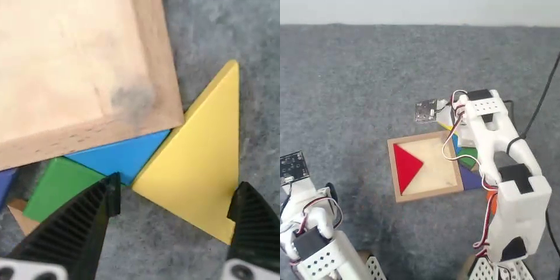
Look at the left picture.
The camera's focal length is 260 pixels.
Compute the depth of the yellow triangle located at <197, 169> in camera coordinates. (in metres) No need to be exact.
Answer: approximately 0.13 metres
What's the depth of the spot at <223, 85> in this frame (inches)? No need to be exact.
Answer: approximately 4 inches
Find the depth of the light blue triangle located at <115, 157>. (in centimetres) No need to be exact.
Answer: approximately 12 centimetres
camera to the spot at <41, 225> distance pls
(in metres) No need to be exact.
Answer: approximately 0.09 metres
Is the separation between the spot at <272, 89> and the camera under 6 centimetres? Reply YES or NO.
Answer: NO
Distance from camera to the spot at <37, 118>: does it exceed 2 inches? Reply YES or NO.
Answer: YES
